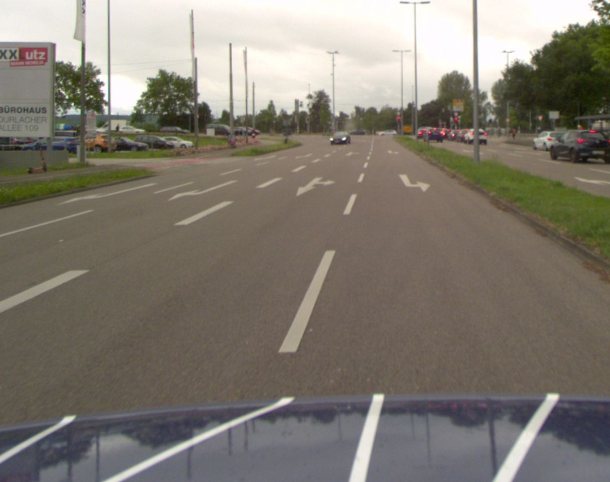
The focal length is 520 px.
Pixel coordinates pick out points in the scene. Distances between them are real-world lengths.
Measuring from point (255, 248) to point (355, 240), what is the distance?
4.88 ft

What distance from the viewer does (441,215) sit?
9687 millimetres

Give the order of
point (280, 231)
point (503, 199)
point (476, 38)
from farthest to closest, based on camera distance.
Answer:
point (476, 38) > point (503, 199) > point (280, 231)

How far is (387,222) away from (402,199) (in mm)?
2841

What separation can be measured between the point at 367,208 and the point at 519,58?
4764 cm

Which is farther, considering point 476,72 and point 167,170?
point 167,170

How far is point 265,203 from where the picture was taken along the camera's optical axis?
12758 mm

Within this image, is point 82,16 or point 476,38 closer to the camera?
point 476,38

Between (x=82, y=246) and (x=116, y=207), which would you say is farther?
(x=116, y=207)

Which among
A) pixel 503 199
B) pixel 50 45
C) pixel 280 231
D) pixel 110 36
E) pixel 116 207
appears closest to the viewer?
pixel 280 231

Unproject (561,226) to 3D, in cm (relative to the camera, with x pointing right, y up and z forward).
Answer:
(370, 19, 703)

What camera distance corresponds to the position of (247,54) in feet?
180

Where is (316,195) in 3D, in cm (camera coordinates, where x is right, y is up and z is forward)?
(40, 121, 1357)

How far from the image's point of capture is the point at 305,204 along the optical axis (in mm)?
12143

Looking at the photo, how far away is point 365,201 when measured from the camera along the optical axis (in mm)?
12314

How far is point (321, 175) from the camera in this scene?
1915cm

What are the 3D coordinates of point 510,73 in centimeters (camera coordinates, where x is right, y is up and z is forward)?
(2410, 1923, 5508)

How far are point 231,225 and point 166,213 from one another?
2518 millimetres

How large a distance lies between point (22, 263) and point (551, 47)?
5671 cm

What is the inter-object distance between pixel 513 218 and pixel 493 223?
0.35m

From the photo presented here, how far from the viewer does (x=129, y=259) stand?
788cm

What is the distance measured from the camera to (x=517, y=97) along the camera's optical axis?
5209cm

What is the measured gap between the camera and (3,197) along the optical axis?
14.3 m
